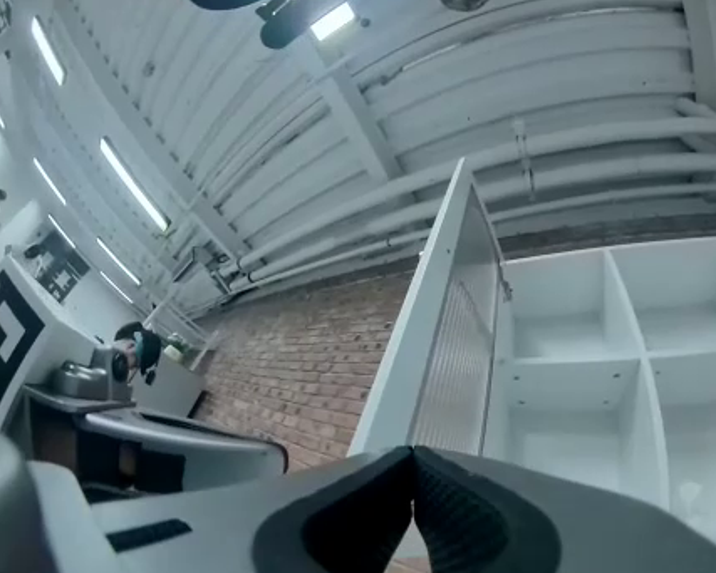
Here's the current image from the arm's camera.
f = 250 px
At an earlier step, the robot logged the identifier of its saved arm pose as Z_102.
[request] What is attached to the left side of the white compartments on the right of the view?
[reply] An open, white-framed door with a translucent ribbed panel is attached to the left side of the compartments.
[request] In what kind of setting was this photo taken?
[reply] It was taken indoors, in an industrial-style room with a brick wall and a white ceiling.
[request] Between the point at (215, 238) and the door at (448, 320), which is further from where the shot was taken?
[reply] point at (215, 238)
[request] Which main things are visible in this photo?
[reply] The photo shows a white shelving unit with an open door, a brick wall, ceiling pipes, lights, a person and parts of robotic equipment.
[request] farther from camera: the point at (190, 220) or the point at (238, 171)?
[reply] point at (190, 220)
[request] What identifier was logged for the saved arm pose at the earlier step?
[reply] The identifier logged for the saved arm pose was Z_102.
